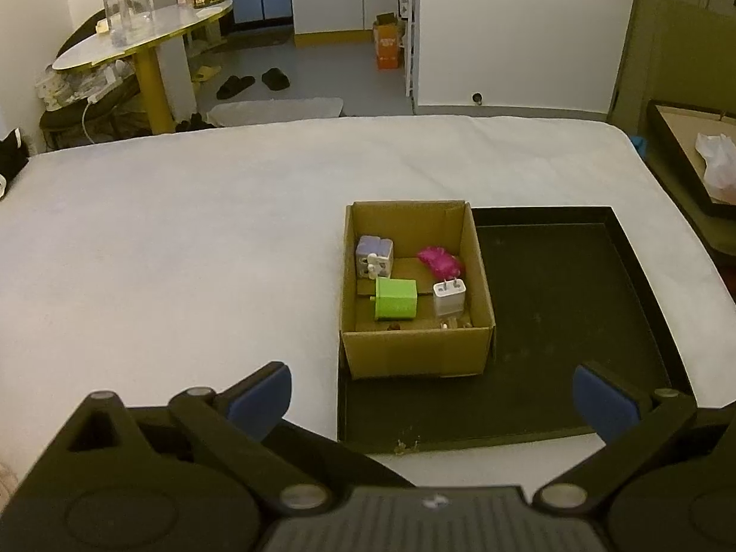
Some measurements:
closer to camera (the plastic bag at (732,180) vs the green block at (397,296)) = green block
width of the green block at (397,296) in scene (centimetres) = 5
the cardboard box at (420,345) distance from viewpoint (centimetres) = 42
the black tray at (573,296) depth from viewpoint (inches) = 23
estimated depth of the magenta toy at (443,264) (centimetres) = 56
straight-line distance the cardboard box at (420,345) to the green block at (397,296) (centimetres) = 9
